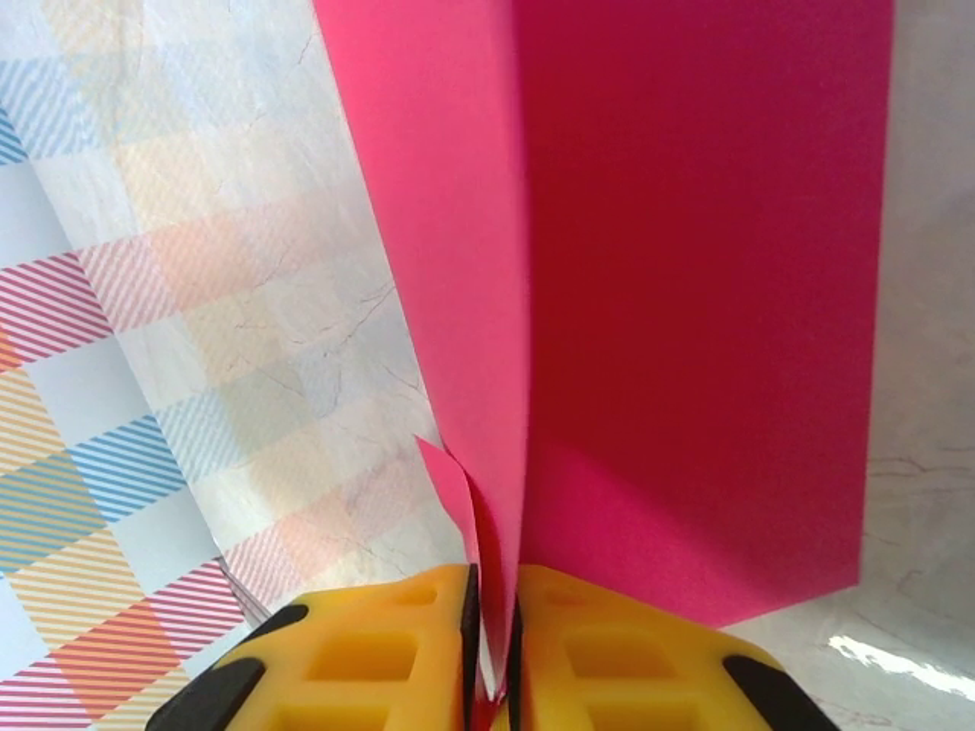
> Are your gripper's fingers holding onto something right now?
Yes, a pinkish-red sheet.
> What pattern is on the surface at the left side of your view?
Multicoloured checks with striped squares
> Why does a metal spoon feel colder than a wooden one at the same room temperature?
Metal conducts heat away from your hand faster than wood does.
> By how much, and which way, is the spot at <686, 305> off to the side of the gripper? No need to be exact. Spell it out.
right by twenty-five millimetres
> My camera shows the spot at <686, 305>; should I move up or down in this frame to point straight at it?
up
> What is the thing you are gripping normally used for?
It looks like coloured paper or thin card, which is normally used for crafts, writing or drawing.
